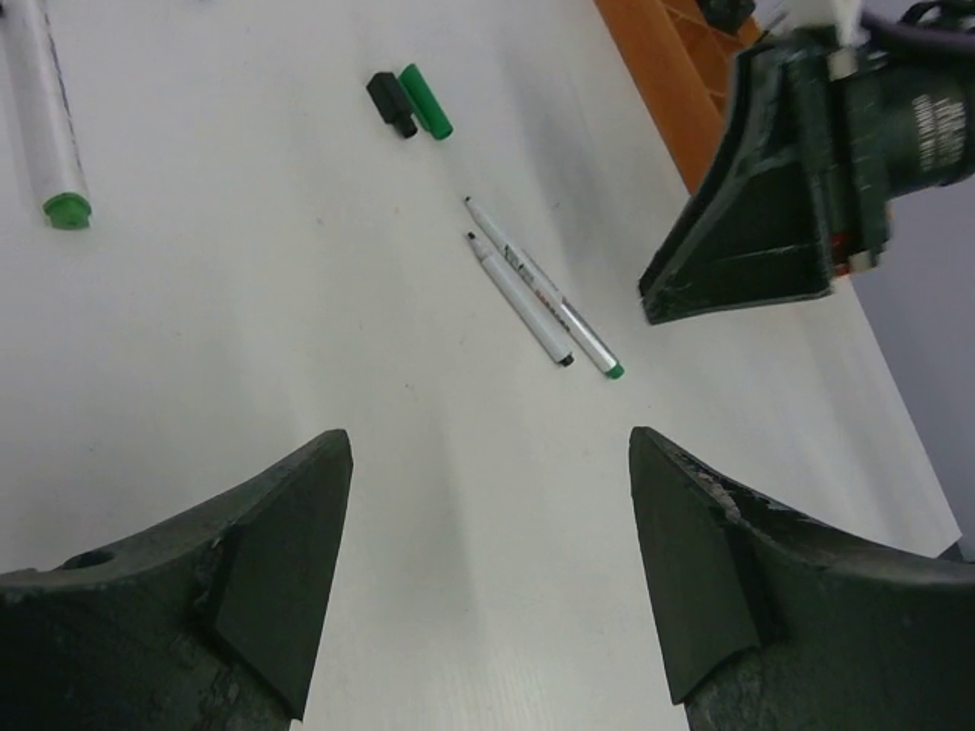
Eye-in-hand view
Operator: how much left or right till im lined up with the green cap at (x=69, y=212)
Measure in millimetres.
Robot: left by 133mm
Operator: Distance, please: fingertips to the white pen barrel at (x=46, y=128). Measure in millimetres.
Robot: around 179mm
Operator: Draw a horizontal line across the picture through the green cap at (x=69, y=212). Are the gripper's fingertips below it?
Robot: yes
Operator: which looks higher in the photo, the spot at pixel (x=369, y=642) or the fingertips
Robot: the fingertips
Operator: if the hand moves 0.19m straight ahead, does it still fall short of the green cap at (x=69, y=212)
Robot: no
